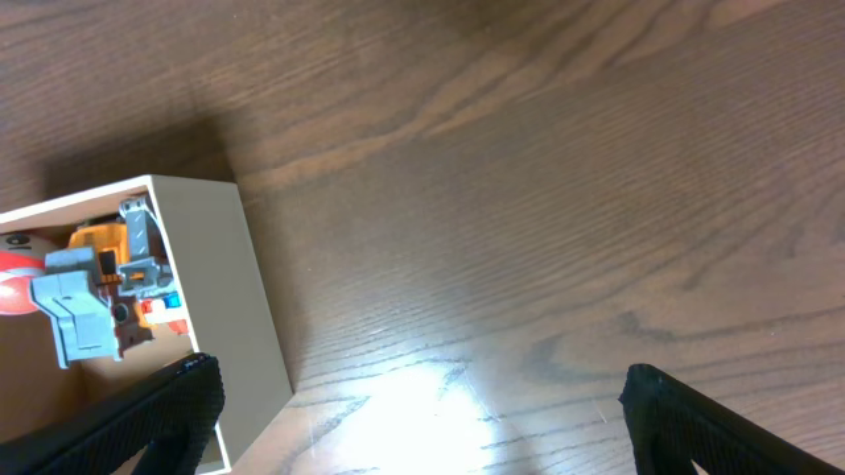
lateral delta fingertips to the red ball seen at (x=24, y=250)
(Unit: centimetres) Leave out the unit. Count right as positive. -27.7
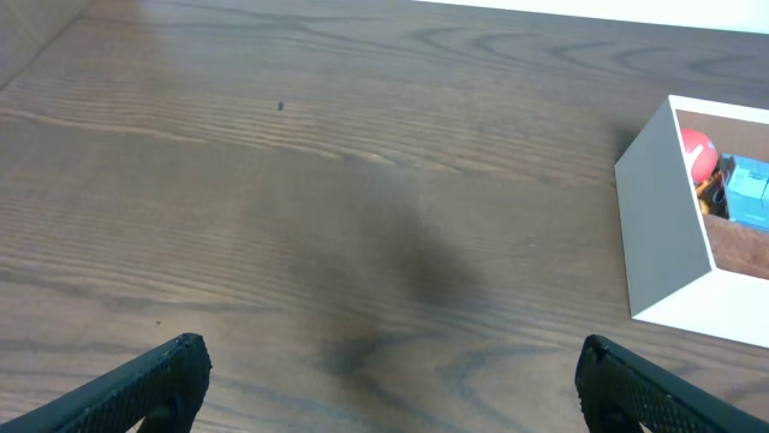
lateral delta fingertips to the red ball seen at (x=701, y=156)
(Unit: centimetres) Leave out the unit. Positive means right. 28.6
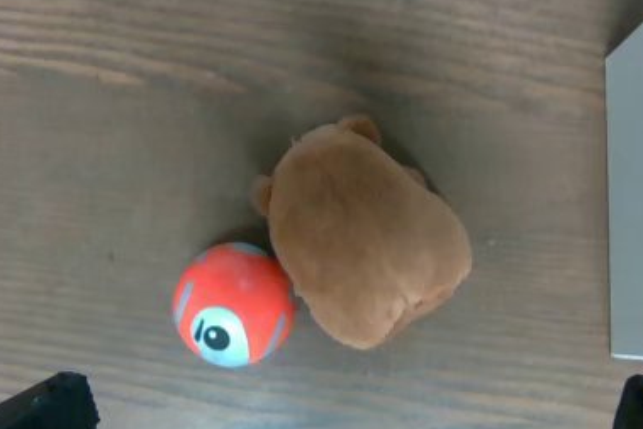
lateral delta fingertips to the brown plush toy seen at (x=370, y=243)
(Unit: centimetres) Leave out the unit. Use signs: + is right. 1.0
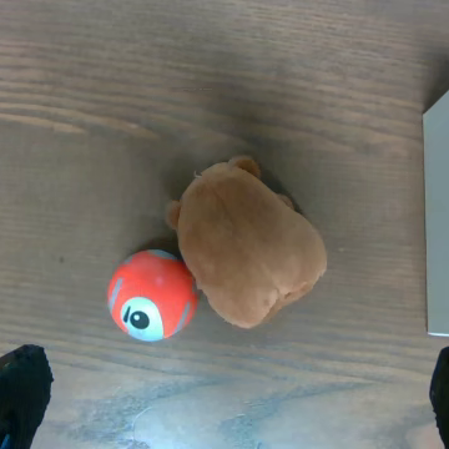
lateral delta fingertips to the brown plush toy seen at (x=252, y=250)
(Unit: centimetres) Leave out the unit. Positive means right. 1.0
